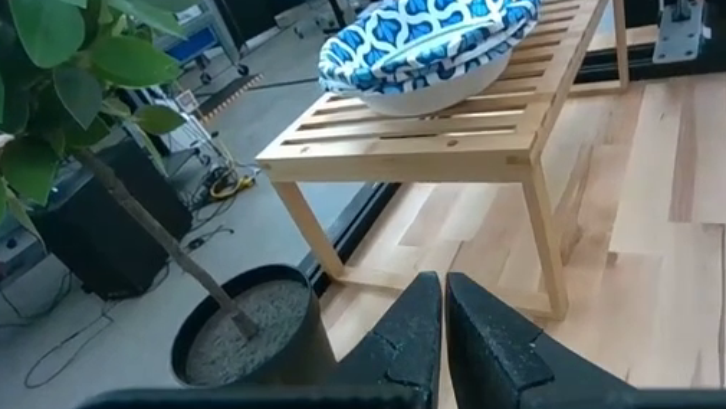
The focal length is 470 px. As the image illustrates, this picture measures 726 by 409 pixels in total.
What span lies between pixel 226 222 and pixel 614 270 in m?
2.508

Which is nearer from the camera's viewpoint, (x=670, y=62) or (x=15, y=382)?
(x=670, y=62)

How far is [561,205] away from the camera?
1.554 feet

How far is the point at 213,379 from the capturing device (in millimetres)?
351

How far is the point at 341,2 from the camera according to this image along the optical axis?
5.015 metres

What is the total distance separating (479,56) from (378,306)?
0.859 ft

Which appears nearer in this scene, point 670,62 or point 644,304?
point 644,304

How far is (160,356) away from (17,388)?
2.561ft

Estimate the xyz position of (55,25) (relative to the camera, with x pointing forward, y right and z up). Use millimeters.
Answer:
(168, -105, 61)

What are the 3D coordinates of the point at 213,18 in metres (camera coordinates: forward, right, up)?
(5.159, -1.597, 2.002)

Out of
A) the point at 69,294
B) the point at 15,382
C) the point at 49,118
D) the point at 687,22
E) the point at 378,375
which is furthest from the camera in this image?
the point at 69,294

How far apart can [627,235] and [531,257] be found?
88 millimetres

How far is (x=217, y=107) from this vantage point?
450.5cm

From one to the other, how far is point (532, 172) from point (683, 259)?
188mm

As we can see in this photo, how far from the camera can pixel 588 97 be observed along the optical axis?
0.612 metres

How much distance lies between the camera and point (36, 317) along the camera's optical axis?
8.795 ft

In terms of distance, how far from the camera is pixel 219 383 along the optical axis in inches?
13.54

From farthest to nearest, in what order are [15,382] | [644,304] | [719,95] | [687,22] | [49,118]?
[15,382] → [687,22] → [719,95] → [644,304] → [49,118]

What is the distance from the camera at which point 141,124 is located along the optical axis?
0.296 metres

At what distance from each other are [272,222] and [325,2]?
3820 mm

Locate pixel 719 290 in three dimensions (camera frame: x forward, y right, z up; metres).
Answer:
(0.330, 0.271, -0.065)

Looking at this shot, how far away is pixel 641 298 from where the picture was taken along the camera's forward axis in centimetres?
35.2

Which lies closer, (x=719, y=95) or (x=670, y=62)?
(x=719, y=95)
